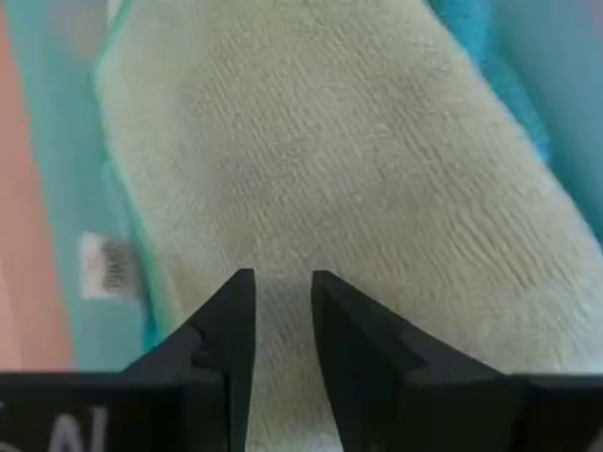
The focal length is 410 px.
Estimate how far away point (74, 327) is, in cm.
19.1
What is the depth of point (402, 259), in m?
0.109
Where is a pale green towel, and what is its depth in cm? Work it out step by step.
Location: (352, 163)
Opposite edges: (145, 250), (529, 140)
Apparent span = sqrt((529 - 145)^2 + (250 - 140)^2) = 399 px
Physical span ≈ 12.1 cm
Distance = focal length * physical span / apparent span = 410 * 12.1 / 399 = 12.4 cm
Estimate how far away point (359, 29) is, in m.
0.117
